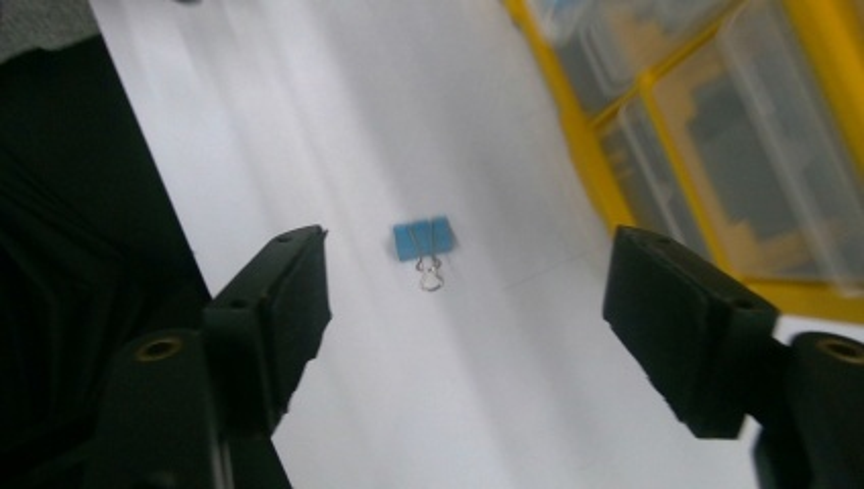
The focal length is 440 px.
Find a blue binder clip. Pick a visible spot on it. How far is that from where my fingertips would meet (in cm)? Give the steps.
Where the fingertips would meet: at (466, 270), depth ≈ 11.2 cm
Blue binder clip: at (424, 237), depth ≈ 34.4 cm
Forward = object depth - fingertip depth = 34.4 - 11.2 = 23.2 cm
Right of the fingertips ≈ -1.4 cm
Down from the fingertips ≈ -1.2 cm
Straight-line distance = sqrt(forward^2 + right^2 + down^2) = sqrt(23.2^2 + (-1.4)^2 + (-1.2)^2) = 23.3 cm
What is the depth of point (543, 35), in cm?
32.8
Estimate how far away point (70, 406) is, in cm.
38.4
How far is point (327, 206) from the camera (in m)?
0.349
